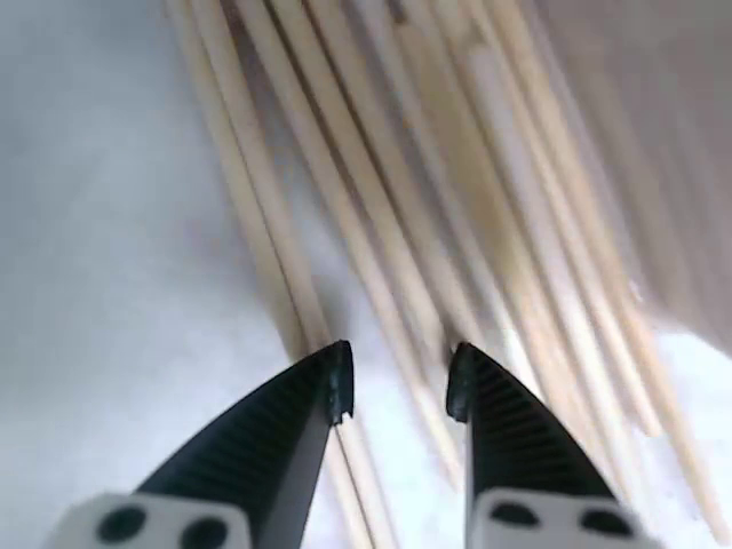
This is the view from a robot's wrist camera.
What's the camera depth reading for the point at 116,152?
11 centimeters
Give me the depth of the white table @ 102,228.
12 centimeters
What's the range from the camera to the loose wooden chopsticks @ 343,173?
12 centimeters
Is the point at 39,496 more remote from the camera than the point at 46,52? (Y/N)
Y
